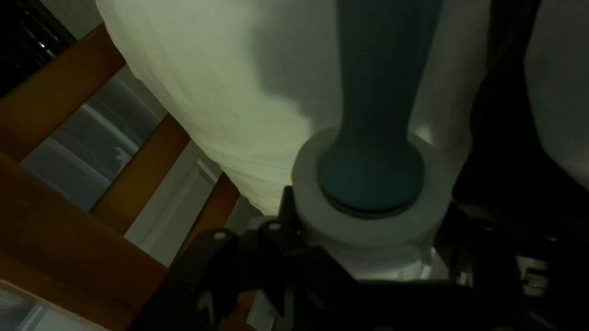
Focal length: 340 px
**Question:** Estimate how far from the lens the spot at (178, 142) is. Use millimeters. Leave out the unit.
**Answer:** 385

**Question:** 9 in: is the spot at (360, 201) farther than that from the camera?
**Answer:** no

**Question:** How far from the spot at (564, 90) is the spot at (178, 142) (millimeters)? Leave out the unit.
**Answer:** 355

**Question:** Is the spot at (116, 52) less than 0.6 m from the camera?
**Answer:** yes

